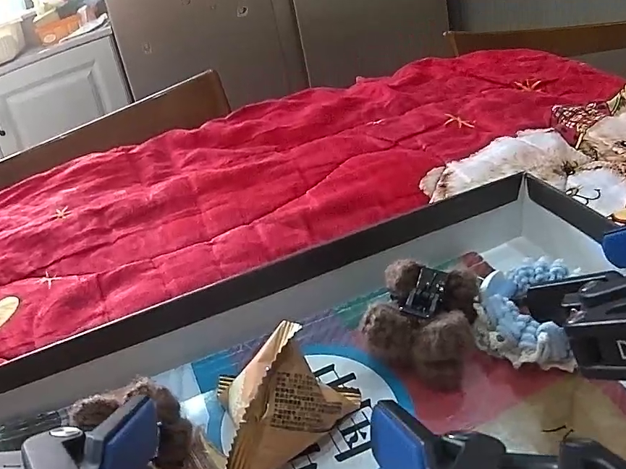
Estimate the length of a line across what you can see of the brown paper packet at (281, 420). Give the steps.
Actual size ≈ 3.7 cm
Edges: (239, 373), (306, 448)
Size in the image = √((306 − 239)² + (448 − 373)²) = 101 px
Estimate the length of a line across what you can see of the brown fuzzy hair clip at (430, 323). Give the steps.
Actual size ≈ 4.1 cm
Edges: (373, 304), (471, 337)
Size in the image = √((471 − 373)² + (337 − 304)²) = 103 px
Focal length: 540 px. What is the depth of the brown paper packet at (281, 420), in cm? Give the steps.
Depth = focal length × actual size ÷ size in the image = 540 × 3.7 ÷ 101 = 19.8 cm
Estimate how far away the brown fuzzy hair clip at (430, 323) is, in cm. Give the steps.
Depth = focal length × actual size ÷ size in the image = 540 × 4.1 ÷ 103 = 21.5 cm
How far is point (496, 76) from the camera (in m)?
0.50
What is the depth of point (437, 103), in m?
0.47
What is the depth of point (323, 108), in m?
0.49
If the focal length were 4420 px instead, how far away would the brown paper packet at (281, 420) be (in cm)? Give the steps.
Depth = focal length × actual size ÷ size in the image = 4420 × 3.7 ÷ 101 = 161.9 cm
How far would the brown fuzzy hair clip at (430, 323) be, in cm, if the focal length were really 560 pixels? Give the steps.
Depth = focal length × actual size ÷ size in the image = 560 × 4.1 ÷ 103 = 22.3 cm
